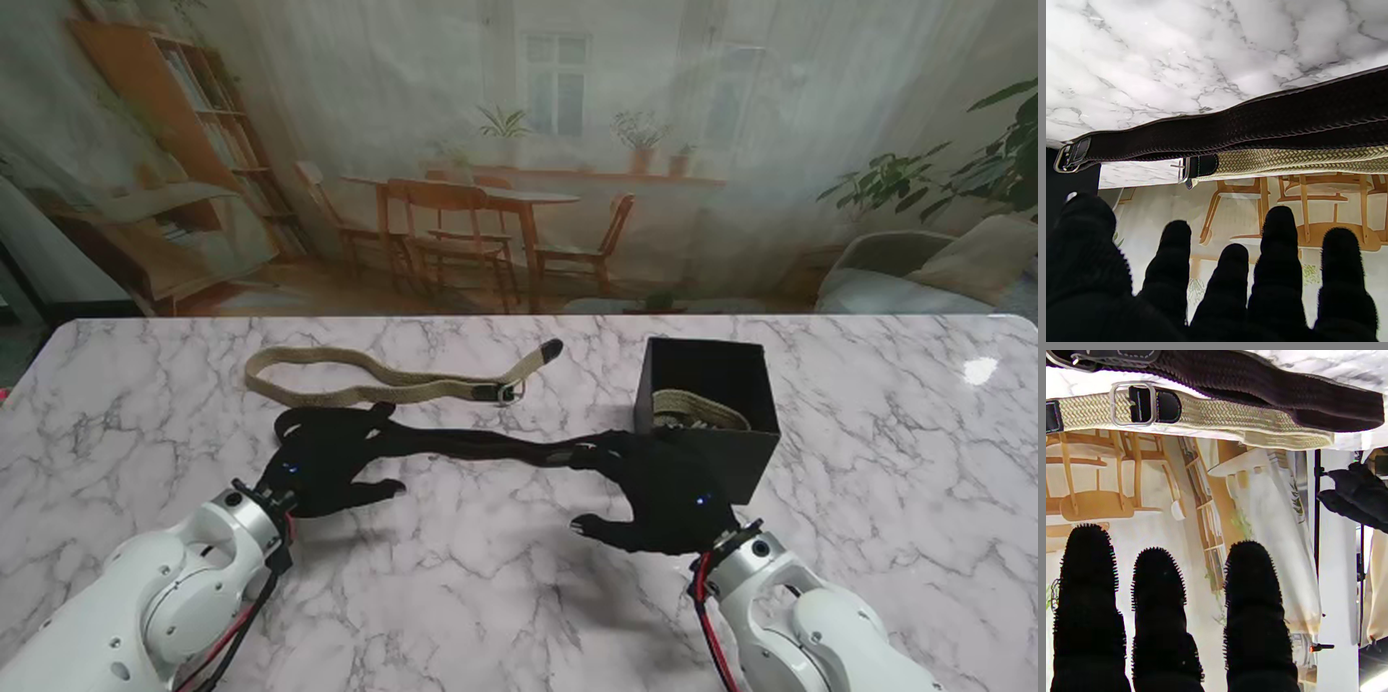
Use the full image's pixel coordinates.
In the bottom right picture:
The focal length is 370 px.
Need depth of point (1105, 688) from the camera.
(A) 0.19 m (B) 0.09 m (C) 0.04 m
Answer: B
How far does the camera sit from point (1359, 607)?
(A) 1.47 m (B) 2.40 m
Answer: B
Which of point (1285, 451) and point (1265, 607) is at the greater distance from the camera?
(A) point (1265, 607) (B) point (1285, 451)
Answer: B
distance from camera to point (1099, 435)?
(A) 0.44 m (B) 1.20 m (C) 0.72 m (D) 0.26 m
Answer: C
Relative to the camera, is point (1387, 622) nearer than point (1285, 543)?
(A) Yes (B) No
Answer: B
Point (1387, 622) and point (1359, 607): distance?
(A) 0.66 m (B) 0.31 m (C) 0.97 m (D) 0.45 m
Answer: B
